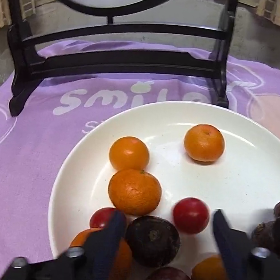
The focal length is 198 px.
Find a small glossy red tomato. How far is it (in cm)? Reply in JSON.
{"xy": [191, 215], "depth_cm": 13.7}
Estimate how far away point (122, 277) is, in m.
0.114
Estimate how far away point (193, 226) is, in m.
0.138
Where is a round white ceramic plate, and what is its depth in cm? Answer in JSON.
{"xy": [250, 159], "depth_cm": 21.8}
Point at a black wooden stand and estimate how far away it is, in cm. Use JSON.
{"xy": [119, 60], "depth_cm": 27.6}
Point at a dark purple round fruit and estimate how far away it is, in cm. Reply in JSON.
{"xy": [153, 241], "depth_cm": 13.8}
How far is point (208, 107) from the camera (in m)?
0.232
